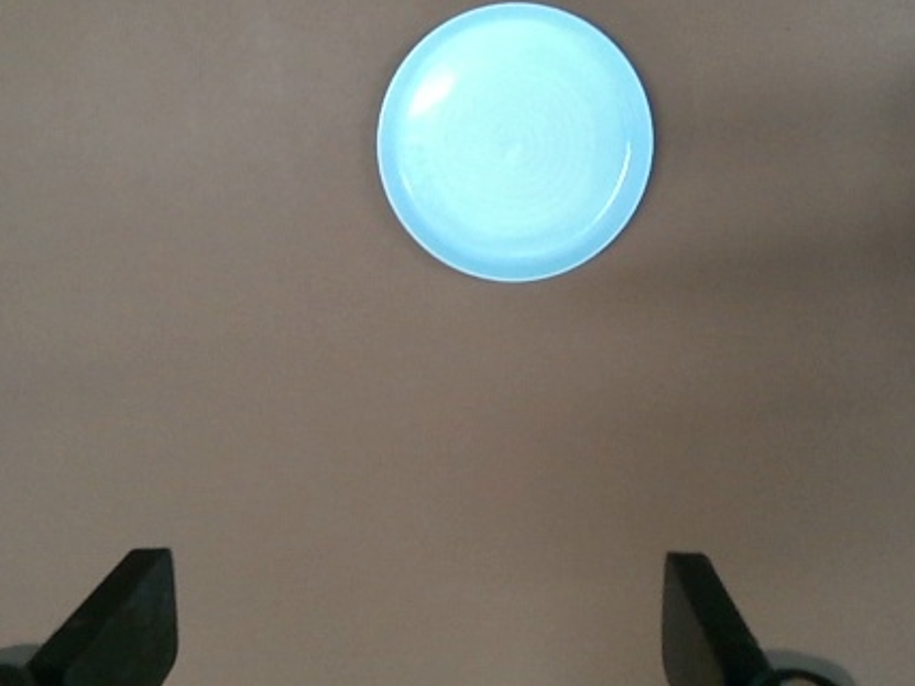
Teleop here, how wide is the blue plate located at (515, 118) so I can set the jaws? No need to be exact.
Roughly 18cm
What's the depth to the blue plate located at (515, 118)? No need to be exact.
Roughly 56cm
